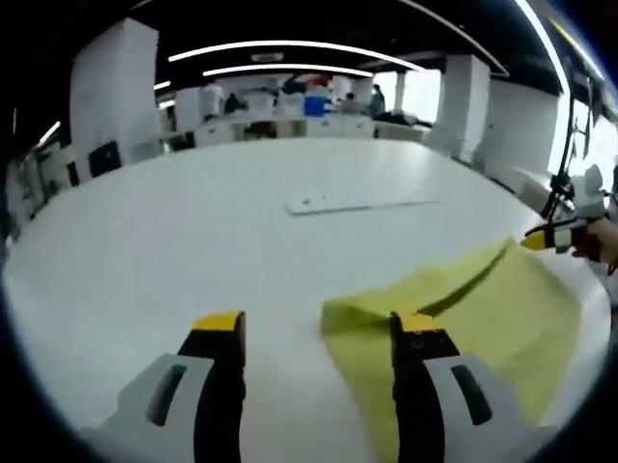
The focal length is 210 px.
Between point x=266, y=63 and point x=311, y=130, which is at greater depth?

point x=266, y=63

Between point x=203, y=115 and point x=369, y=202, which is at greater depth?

point x=203, y=115

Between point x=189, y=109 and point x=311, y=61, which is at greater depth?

point x=311, y=61

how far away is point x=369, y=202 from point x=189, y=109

about 7.0 feet

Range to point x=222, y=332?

about 0.3 feet

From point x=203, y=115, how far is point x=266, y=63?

about 15.7 feet

